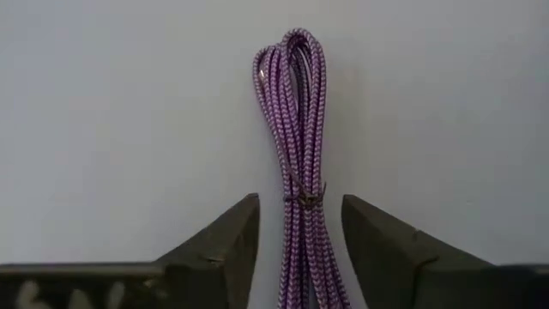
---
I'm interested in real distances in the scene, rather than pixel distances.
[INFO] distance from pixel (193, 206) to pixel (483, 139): 16 cm.
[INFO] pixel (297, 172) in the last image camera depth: 12 cm.
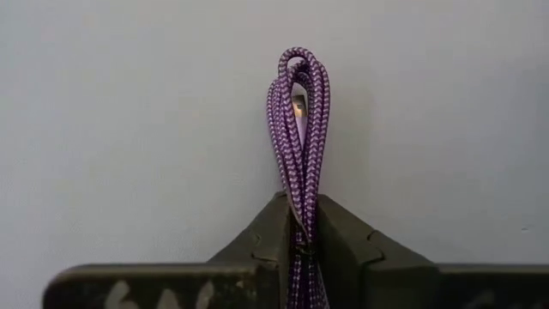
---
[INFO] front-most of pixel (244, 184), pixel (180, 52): Pixel (244, 184).
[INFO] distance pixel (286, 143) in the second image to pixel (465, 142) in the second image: 10 cm.
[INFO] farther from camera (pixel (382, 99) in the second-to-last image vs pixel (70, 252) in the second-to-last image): Pixel (382, 99) in the second-to-last image.
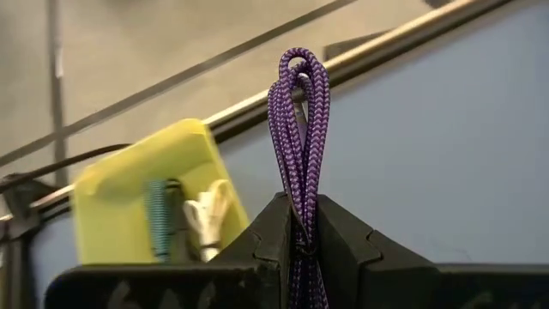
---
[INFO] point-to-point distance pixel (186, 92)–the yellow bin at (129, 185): 129 cm.
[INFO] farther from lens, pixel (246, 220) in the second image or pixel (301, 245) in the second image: Pixel (246, 220) in the second image.
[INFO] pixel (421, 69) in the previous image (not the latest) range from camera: 16 cm.
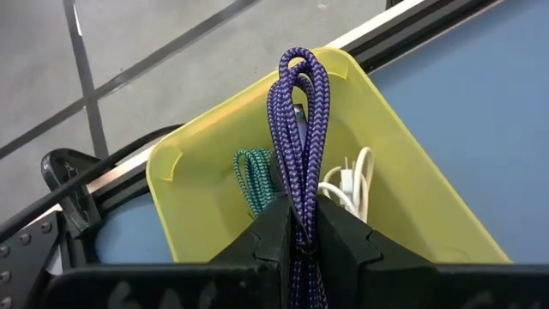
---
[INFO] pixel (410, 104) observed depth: 21 cm.
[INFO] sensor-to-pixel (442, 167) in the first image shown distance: 15 cm.
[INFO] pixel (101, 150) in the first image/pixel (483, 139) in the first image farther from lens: Pixel (483, 139) in the first image.
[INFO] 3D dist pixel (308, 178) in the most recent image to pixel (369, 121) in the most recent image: 8 cm.
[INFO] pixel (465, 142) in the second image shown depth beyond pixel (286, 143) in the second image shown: 3 cm.
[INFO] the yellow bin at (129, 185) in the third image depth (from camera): 29 cm.
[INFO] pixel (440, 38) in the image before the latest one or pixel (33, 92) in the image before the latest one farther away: Pixel (33, 92) in the image before the latest one.
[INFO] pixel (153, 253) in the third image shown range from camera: 28 cm.
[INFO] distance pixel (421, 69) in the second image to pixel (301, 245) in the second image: 13 cm.
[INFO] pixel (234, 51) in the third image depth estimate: 158 cm.
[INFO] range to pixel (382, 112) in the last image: 15 cm.
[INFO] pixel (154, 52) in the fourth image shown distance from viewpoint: 143 cm.
